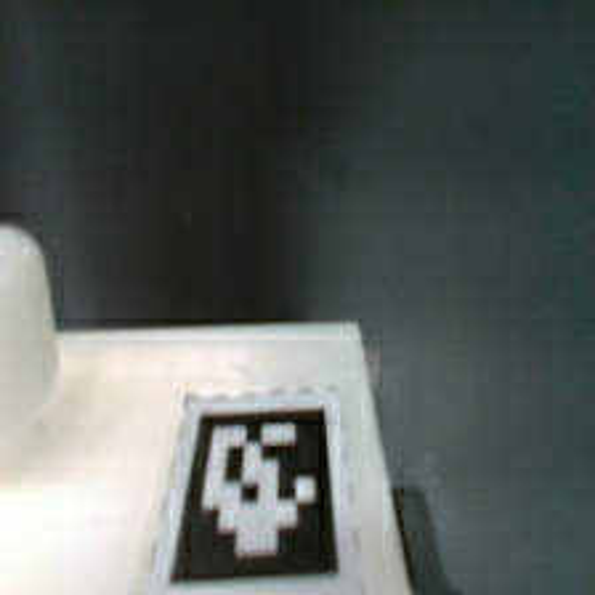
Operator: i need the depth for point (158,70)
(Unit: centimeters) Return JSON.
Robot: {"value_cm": 12}
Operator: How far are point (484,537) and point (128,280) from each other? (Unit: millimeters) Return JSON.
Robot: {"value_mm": 134}
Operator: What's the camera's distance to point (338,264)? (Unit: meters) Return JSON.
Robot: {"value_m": 0.13}
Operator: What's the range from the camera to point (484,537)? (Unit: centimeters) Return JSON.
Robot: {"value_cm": 15}
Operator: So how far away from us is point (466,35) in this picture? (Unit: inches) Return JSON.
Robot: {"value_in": 5}
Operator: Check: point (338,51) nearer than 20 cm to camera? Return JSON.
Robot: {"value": true}
